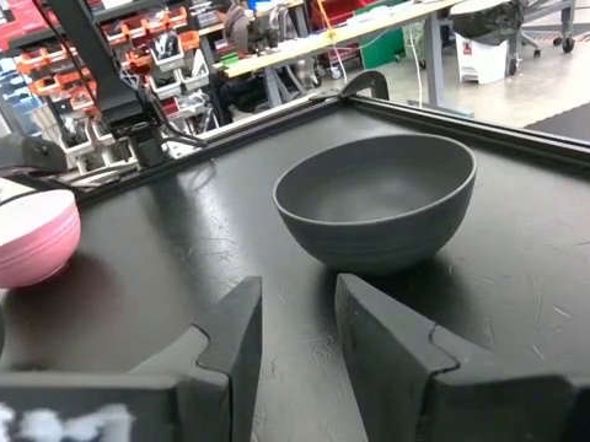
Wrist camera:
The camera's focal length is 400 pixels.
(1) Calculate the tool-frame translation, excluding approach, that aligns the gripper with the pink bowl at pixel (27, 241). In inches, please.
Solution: The sideways and vertical offset from the gripper's axis to the pink bowl at pixel (27, 241) is 10.0 in to the left and 4.3 in down.
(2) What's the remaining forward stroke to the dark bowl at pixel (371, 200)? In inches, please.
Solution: Close to 9.9 in.
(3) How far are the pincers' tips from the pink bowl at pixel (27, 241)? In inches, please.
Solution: Something like 15.7 in.
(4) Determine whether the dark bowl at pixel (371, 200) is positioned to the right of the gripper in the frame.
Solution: yes
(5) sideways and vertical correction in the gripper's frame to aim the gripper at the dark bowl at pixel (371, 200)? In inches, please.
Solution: Go 3.6 in to the right and 2.1 in down.
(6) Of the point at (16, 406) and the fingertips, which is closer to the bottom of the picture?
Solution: The point at (16, 406) is closer to the bottom edge than the fingertips.
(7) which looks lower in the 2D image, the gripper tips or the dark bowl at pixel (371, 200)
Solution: In the 2D image, the gripper tips appear lower than the dark bowl at pixel (371, 200).
